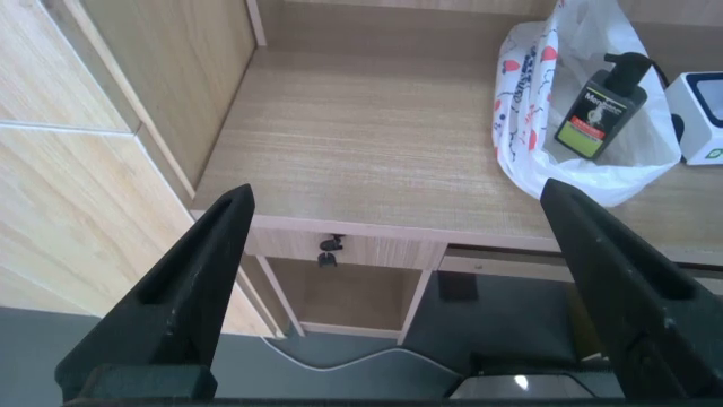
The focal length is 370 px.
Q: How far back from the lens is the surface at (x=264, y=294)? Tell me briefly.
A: The surface at (x=264, y=294) is at a depth of 75.5cm.
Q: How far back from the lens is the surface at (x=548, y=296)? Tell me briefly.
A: The surface at (x=548, y=296) is at a depth of 107.6cm.
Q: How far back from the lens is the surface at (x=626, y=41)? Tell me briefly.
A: The surface at (x=626, y=41) is at a depth of 47.3cm.
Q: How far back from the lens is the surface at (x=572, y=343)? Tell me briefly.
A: The surface at (x=572, y=343) is at a depth of 100.5cm.
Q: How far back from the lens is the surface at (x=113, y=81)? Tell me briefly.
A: The surface at (x=113, y=81) is at a depth of 30.4cm.
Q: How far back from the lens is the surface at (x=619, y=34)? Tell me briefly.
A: The surface at (x=619, y=34) is at a depth of 47.9cm.
